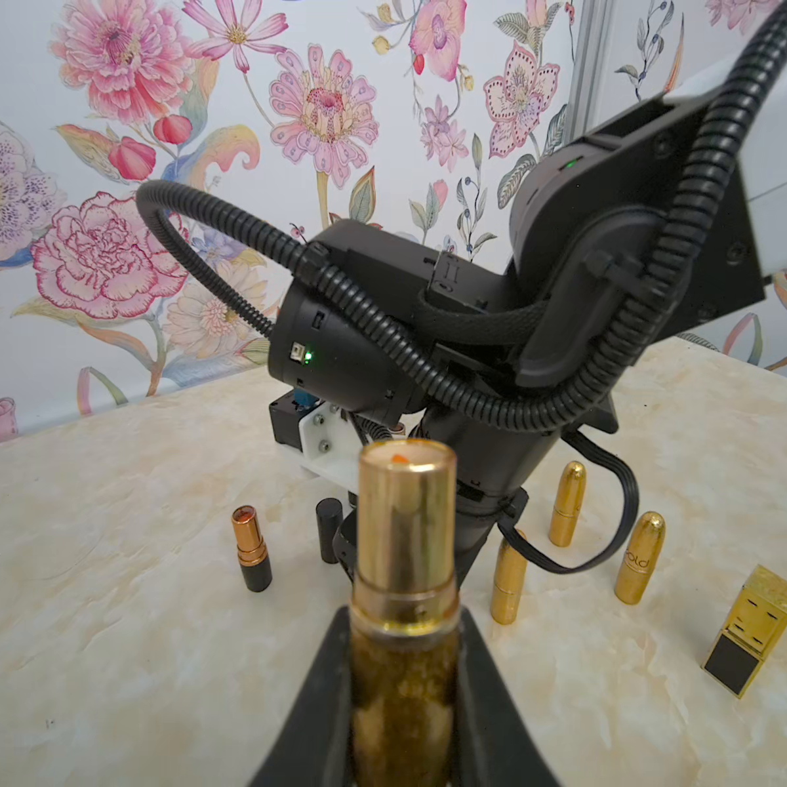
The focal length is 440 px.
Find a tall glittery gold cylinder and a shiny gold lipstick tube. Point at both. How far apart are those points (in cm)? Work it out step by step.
Tall glittery gold cylinder: pixel (648, 531), depth ≈ 28.9 cm
Shiny gold lipstick tube: pixel (386, 695), depth ≈ 7.2 cm
Offset in the image plane ≈ 16.8 cm
Depth offset = 28.9 - 7.2 = 21.7 cm
Total distance = sqrt(offset in the image plane^2 + depth offset^2) = sqrt(16.8^2 + 21.7^2) = 27.4 cm
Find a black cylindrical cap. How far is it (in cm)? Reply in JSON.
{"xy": [255, 572], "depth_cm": 31.6}
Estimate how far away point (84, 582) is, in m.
0.333
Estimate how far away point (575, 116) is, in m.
0.805
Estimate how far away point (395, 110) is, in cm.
62.1
